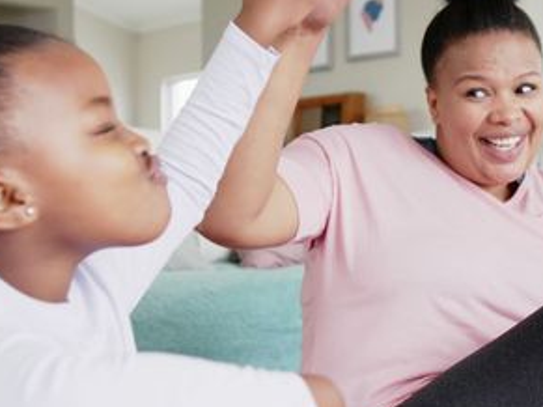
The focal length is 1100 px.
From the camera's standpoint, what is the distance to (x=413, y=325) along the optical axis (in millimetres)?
1113

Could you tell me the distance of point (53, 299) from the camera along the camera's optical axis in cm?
79

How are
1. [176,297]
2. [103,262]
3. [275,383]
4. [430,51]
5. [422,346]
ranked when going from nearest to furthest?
[275,383] < [103,262] < [422,346] < [430,51] < [176,297]

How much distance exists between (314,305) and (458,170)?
24 centimetres

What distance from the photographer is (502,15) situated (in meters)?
1.25

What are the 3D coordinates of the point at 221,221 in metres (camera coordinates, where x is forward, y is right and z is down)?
(1.06, -0.05, 0.02)

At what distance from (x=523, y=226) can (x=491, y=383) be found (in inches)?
9.8

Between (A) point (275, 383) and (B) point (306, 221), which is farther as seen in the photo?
(B) point (306, 221)

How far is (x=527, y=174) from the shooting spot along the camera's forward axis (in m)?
1.29

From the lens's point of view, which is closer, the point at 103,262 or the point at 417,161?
the point at 103,262

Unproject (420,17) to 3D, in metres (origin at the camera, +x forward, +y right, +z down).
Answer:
(5.87, 0.80, -1.00)

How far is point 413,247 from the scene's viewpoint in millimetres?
1143

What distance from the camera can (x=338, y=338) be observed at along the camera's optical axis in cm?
114

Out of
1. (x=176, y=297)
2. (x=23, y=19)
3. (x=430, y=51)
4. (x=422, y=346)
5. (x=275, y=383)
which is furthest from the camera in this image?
(x=23, y=19)

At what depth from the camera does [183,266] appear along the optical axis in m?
2.75

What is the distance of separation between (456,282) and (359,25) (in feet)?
16.9

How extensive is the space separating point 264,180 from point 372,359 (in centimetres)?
22

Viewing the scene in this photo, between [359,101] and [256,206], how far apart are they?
16.4 ft

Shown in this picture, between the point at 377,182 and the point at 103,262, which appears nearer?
the point at 103,262

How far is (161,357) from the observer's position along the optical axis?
643 millimetres

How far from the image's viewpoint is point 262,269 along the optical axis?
2.46 m

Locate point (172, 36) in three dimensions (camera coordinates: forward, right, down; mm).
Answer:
(12004, -1059, -1800)

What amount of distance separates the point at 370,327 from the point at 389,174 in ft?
0.60
